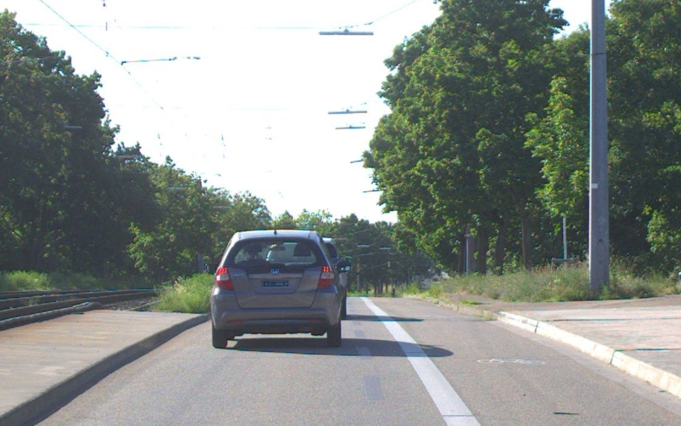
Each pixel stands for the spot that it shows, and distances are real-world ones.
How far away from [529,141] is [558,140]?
807 cm

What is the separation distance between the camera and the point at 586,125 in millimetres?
58883

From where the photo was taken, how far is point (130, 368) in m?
22.6

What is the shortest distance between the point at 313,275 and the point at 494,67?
44.4m

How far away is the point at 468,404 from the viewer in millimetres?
17967

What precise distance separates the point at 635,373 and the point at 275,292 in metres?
5.49

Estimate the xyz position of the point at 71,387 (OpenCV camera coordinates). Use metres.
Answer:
(-2.34, 1.51, 18.42)

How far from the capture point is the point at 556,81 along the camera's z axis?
68.3 meters

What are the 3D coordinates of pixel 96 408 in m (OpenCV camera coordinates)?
(-2.05, 1.63, 17.72)

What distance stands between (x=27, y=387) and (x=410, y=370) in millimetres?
5469

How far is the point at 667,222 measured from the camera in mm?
71362

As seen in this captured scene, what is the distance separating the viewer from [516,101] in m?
68.5

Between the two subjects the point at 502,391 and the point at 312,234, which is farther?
the point at 312,234

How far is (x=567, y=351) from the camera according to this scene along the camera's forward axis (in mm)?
26322

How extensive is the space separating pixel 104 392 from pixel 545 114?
163 ft

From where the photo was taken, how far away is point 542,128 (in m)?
68.2

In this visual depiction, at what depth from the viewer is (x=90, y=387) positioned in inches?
768

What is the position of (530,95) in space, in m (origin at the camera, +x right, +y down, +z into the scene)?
(6.11, -3.76, 68.22)

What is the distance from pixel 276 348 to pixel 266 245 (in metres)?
1.74
